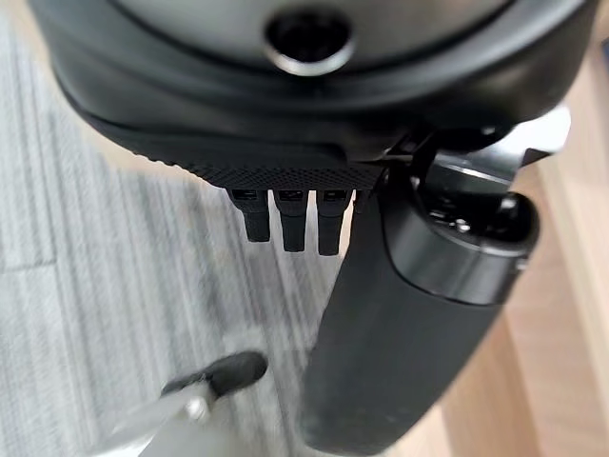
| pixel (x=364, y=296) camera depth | 6.3 cm |
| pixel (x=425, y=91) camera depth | 4.3 cm |
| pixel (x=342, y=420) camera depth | 8.1 cm |
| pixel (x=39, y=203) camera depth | 50.0 cm |
